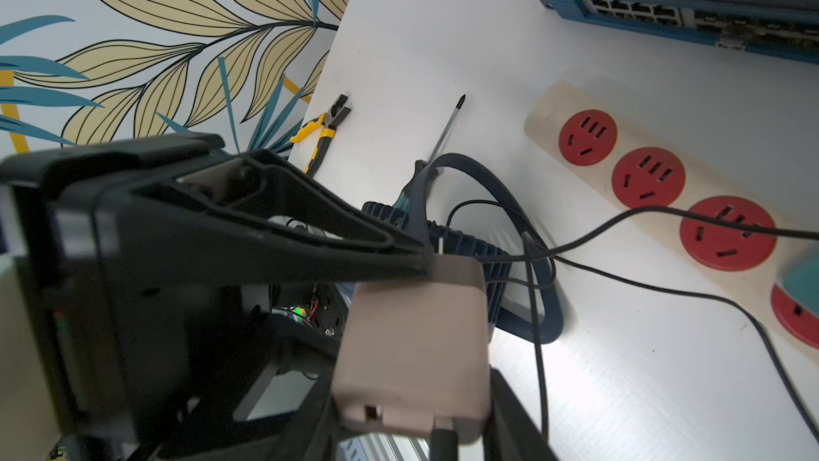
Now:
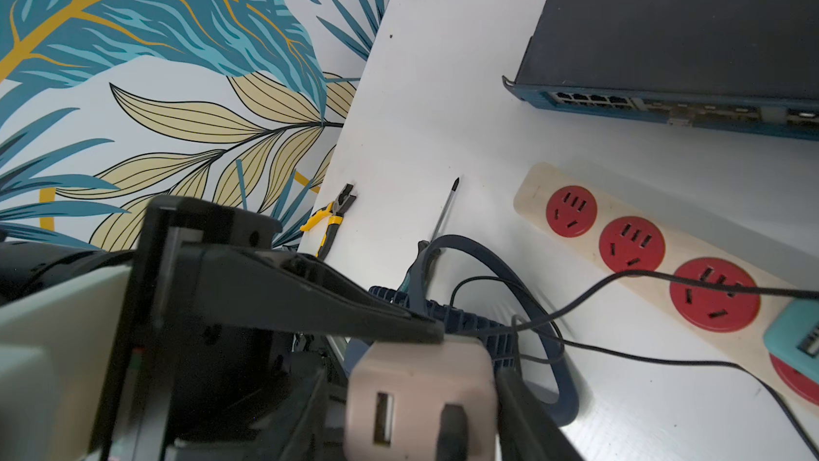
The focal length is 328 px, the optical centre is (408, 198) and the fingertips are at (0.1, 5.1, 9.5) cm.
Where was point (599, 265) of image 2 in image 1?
[608, 196]
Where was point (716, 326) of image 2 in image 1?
[721, 264]
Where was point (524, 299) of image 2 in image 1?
[522, 228]
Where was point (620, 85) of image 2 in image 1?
out of view
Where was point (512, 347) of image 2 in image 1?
[505, 273]
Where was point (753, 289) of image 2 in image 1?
[773, 230]
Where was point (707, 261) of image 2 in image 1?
[728, 200]
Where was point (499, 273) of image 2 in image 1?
[500, 198]
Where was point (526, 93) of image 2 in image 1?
out of view
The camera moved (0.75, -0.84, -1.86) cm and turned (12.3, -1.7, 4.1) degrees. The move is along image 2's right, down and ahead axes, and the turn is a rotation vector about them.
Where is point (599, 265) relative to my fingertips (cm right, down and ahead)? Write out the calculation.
Same point in image 1: (608, 196)
Lens distortion: small
Without the rotation = (608, 196) rotated by (-12.3, 1.7, -4.1) degrees = (627, 253)
Parallax in x = 627 - 599 = 28 px
Pixels from centre = 627 - 408 = 219 px
Depth = (focal length · move right - pixels from centre · move ahead) / parallax = (328 · 0.75 - 219 · (-1.86)) / 28 = (246 - (-407.34)) / 28 = 653.34 / 28 = 23.3 cm
Right of the camera ≈ 13.6 cm
Down from the camera ≈ 4.5 cm
From the fingertips = (right, down, depth) - fingertips = (13.6, 4.5, 23.3) - (0.1, 5.1, 9.5) = (13.5, -0.6, 13.8) cm
Between the fingers? no
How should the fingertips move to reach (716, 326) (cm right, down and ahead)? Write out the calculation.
Same point in image 1: (721, 264)
Lens distortion: small
Without the rotation = (721, 264) rotated by (-12.3, 1.7, -4.1) degrees = (768, 319)
Parallax in x = 768 - 716 = 52 px
Pixels from centre = 768 - 408 = 360 px
Depth = (focal length · move right - pixels from centre · move ahead) / parallax = (328 · 0.75 - 360 · (-1.86)) / 52 = (246 - (-669.6)) / 52 = 915.6 / 52 = 17.6 cm
Right of the camera ≈ 16.6 cm
Down from the camera ≈ 6.4 cm
From the fingertips = (right, down, depth) - fingertips = (16.6, 6.4, 17.6) - (0.1, 5.1, 9.5) = (16.5, 1.3, 8.1) cm
Between the fingers? no
